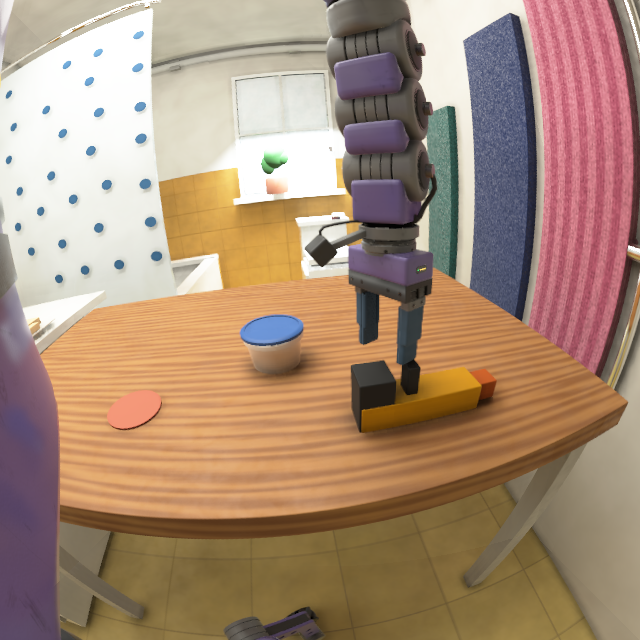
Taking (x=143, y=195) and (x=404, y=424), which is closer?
(x=404, y=424)

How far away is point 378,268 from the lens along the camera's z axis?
13.40 inches

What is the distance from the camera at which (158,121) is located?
2188 millimetres

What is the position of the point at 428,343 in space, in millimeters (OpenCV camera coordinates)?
(206, 45, 572)

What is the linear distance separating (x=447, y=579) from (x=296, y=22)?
3410mm

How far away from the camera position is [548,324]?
74.7cm

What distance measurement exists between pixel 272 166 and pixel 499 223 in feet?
6.672

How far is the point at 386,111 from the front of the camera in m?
0.253

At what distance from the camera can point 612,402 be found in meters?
0.334

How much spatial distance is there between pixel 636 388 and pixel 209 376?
947mm

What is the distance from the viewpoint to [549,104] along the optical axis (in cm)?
53.8

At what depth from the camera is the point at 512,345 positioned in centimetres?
53.2

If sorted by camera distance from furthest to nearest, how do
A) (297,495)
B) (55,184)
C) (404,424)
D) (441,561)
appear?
(55,184), (441,561), (404,424), (297,495)

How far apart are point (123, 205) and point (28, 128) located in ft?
2.841

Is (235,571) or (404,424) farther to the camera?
(235,571)

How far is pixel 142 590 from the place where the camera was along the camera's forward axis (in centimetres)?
67.5

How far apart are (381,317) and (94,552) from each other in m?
1.294

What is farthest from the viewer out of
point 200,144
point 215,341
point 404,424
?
point 200,144

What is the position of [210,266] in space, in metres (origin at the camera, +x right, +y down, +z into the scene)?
(-0.864, -0.422, 2.350)

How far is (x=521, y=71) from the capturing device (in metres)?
0.581

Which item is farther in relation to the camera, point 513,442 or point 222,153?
point 222,153

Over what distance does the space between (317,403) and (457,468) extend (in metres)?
0.215

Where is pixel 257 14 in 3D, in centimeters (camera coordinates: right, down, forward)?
(-46.2, -225.8, 150.1)
